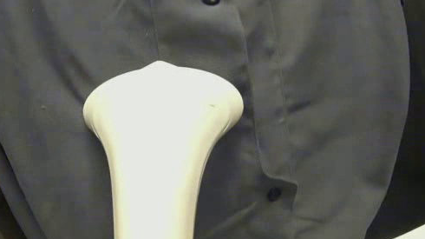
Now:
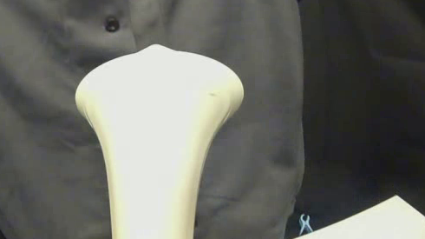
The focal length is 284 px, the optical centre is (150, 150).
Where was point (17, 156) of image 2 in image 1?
[69, 155]
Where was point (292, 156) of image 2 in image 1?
[385, 175]
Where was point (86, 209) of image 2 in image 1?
hidden
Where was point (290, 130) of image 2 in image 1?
[386, 147]
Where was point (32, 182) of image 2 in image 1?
[85, 191]
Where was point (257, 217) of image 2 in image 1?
out of view
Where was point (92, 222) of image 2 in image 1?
out of view
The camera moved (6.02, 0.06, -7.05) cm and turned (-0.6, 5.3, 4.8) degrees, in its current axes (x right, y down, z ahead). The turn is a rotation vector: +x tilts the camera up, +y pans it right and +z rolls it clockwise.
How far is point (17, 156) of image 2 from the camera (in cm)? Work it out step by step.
In image 1: (69, 155)
Lens distortion: too large to triangulate
Estimated depth ≈ 29.2 cm
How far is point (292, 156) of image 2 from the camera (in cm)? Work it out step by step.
In image 1: (385, 175)
Lens distortion: too large to triangulate
Estimated depth ≈ 33.9 cm
